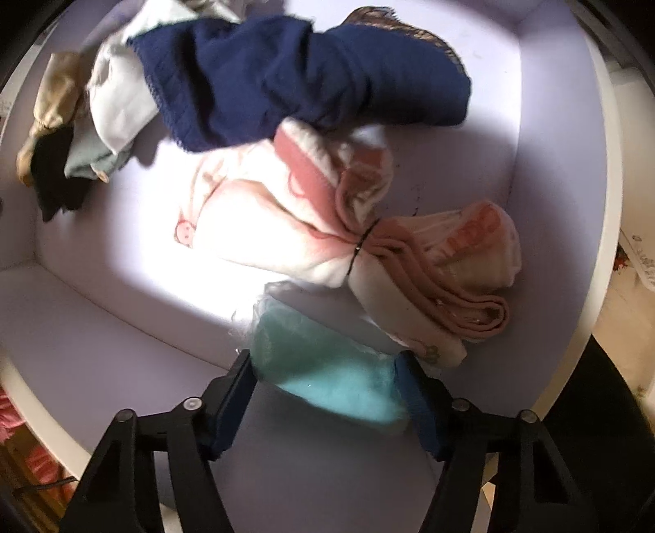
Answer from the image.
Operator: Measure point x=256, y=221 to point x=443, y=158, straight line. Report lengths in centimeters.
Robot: 10.4
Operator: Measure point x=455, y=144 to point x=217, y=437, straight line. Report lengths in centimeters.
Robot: 17.3
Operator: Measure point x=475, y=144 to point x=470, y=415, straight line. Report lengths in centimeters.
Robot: 13.9
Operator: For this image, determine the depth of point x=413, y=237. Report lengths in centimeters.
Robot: 10.4
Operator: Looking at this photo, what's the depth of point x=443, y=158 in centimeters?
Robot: 11.9
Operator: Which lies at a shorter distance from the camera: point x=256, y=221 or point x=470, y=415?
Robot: point x=470, y=415
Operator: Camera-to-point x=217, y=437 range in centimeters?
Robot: 6.5
